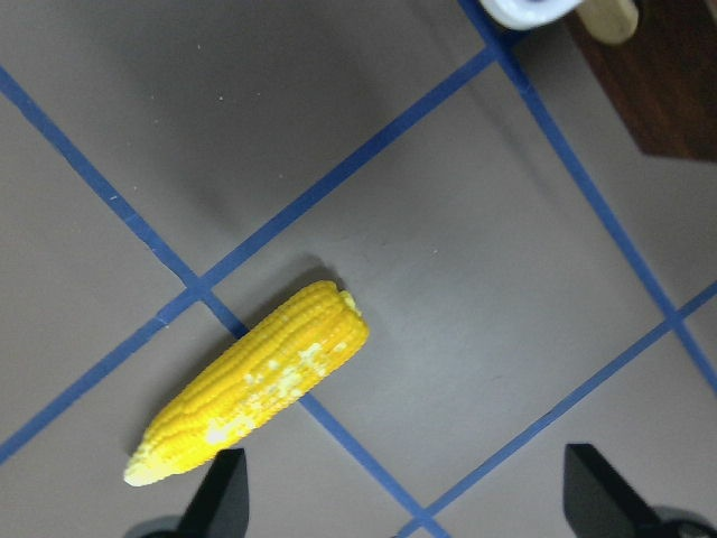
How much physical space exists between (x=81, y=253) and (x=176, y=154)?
84mm

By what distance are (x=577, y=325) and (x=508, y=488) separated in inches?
5.34

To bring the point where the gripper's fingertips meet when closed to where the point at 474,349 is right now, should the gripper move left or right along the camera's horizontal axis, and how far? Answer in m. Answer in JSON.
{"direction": "right", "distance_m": 0.067}

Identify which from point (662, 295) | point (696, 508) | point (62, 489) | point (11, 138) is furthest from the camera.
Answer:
point (696, 508)

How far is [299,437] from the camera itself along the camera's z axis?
36.2cm

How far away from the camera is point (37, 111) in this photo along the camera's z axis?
0.967ft

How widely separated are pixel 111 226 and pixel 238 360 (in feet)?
0.37

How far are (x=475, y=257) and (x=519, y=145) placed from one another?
7.8cm

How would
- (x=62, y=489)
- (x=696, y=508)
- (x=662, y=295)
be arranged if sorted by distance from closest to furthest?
(x=62, y=489), (x=662, y=295), (x=696, y=508)

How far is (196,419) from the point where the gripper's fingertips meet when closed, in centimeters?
18.4

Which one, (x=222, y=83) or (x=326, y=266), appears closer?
(x=222, y=83)

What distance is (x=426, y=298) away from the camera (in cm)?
35.3

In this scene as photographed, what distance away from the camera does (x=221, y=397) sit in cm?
30.3

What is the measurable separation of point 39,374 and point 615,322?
393 millimetres

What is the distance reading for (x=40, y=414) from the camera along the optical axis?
13.14 inches

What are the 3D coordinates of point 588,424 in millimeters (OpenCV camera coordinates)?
(173, 116, 395)

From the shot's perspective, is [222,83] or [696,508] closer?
[222,83]

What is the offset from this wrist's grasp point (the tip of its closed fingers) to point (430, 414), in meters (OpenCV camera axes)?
(0.037, 0.045, 0.212)

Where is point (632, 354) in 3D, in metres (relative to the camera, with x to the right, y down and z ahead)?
(0.202, 0.062, 0.387)

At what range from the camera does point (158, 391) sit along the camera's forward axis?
34.1 cm

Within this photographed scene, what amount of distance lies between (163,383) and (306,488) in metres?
0.12

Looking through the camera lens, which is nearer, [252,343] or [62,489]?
[252,343]

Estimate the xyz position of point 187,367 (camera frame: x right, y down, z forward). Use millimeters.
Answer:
(-114, 63, 340)

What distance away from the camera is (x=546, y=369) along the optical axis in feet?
1.24

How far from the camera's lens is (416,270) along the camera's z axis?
34.8 centimetres

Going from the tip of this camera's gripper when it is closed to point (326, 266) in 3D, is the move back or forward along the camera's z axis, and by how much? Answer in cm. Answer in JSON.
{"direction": "forward", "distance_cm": 17.8}

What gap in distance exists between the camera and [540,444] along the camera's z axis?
1.287 feet
